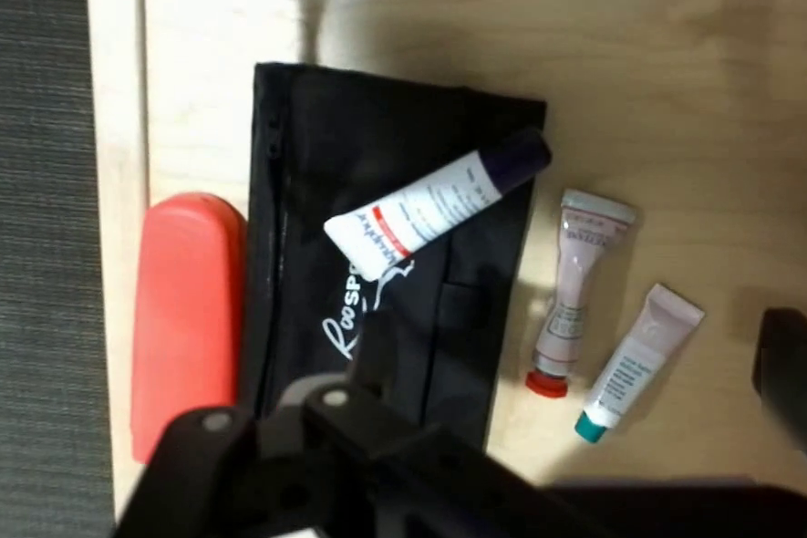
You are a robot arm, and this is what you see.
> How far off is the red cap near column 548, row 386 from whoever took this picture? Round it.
Approximately 26 cm
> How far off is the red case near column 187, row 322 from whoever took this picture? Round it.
Approximately 26 cm
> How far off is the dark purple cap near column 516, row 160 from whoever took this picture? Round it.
Approximately 22 cm
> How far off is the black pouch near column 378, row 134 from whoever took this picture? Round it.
Approximately 23 cm
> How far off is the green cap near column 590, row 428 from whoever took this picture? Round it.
Approximately 27 cm
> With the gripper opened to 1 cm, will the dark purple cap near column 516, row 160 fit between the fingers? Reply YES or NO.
NO
